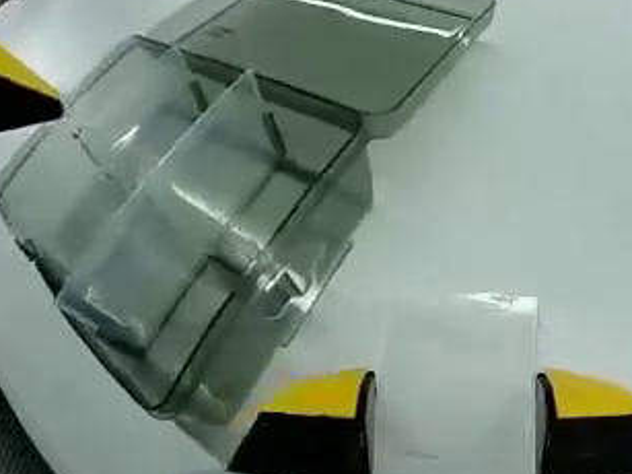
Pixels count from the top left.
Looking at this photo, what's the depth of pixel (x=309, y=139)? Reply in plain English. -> I'd say 17.8 cm.
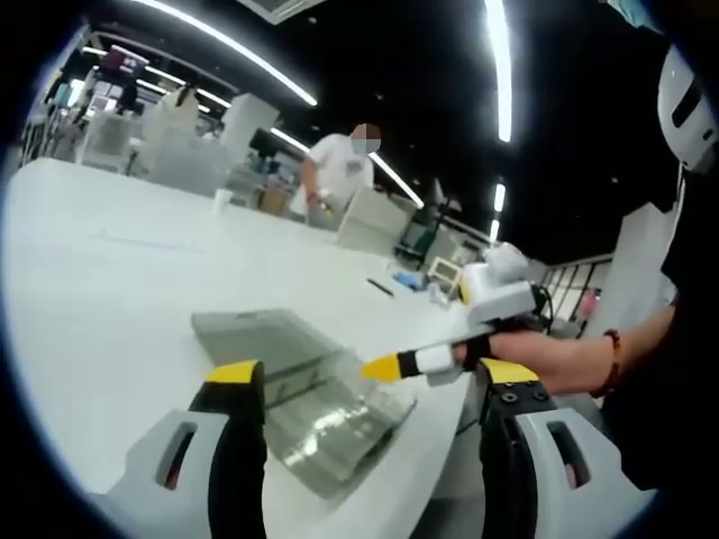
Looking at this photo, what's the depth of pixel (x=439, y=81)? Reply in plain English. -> I'd say 228.9 cm.
